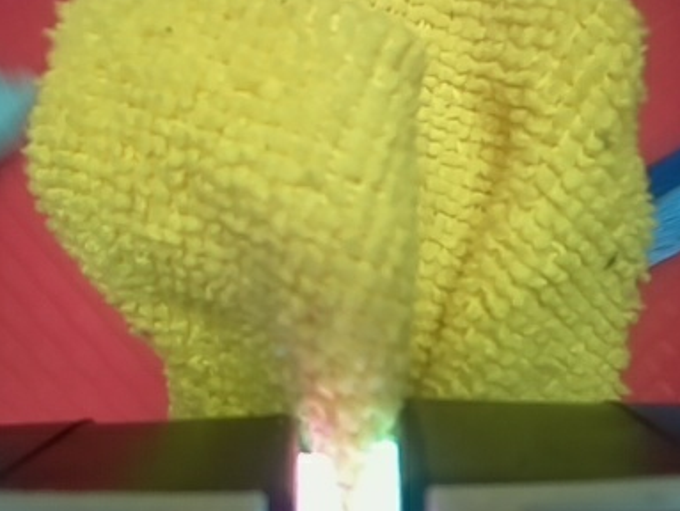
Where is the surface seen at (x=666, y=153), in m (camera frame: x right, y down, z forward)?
(0.092, -0.029, 0.163)

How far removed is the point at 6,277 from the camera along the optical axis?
0.162 metres

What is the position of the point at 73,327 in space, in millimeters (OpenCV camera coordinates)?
(-75, 20, 162)

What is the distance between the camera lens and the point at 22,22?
161 millimetres

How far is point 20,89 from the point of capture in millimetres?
160

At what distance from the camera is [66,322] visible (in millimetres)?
162

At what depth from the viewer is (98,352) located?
0.162 m

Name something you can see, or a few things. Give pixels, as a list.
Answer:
- yellow cloth [371, 146]

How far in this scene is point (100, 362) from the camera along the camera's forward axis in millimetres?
162

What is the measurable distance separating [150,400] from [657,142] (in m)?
0.159

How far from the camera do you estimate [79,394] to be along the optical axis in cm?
16.3

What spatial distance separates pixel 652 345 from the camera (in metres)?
0.163
